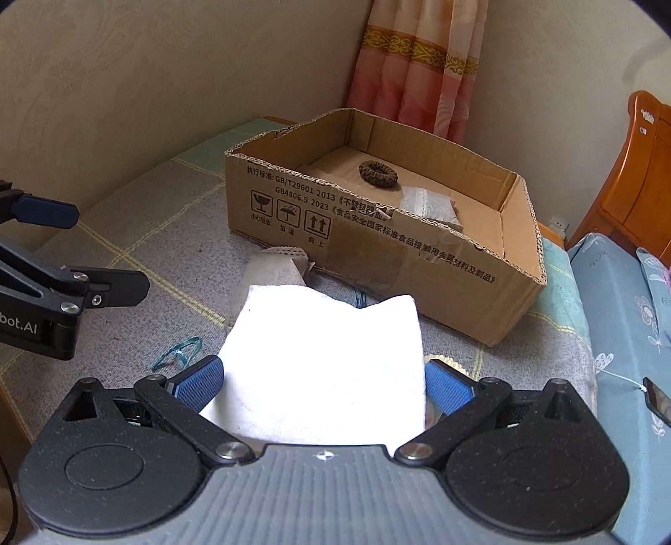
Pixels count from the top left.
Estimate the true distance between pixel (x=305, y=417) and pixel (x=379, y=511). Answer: about 8cm
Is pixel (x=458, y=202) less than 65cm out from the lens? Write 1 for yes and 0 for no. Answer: 1
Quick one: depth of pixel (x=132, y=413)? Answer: about 7cm
